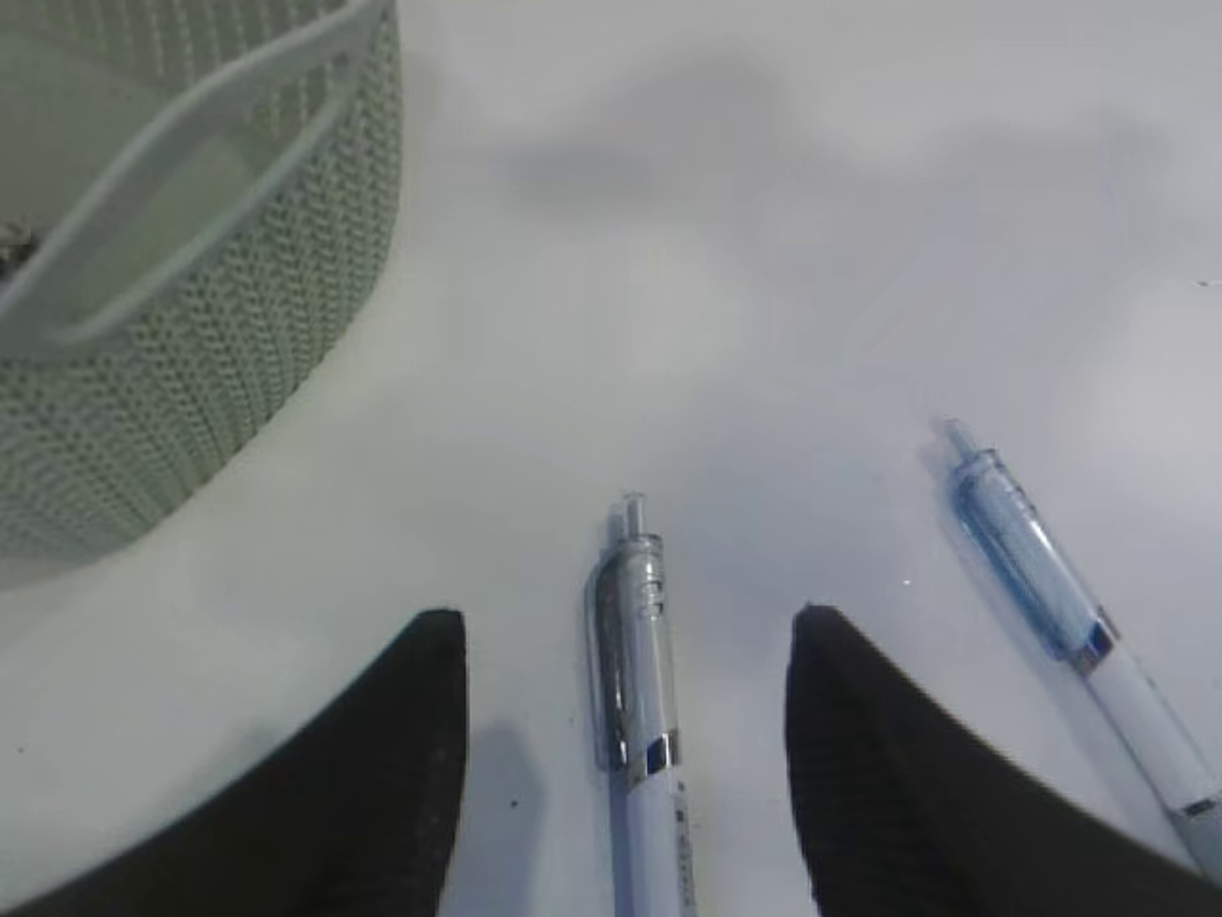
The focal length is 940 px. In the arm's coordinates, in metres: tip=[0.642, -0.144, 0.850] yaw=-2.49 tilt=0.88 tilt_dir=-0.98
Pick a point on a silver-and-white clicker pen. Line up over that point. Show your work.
Silver-and-white clicker pen: pixel (638, 725)
Going straight down, the gripper lands at: (597, 776)
Gap right in the picture ≈ 0.007 m
Gap up in the picture ≈ 0.008 m
Picture right, in the arm's axes = (cos(yaw), sin(yaw)) = (cos(-2.49), sin(-2.49)) = (-0.795, -0.606)
Picture up, in the arm's axes = (-sin(yaw), cos(yaw)) = (0.606, -0.795)
Move = gap right × picture right + gap up × picture up = 0.007 × (-0.795, -0.606) + 0.008 × (0.606, -0.795) = (-0.001, -0.011) m
New position = tip + move = (0.642, -0.144) + (-0.001, -0.011) = (0.641, -0.155) m
Distance to move = √((-0.001)² + (-0.011)²) = 0.011 m
Lined up to begin with (within 0.02 m)? 0.011 < 0.02, so yes
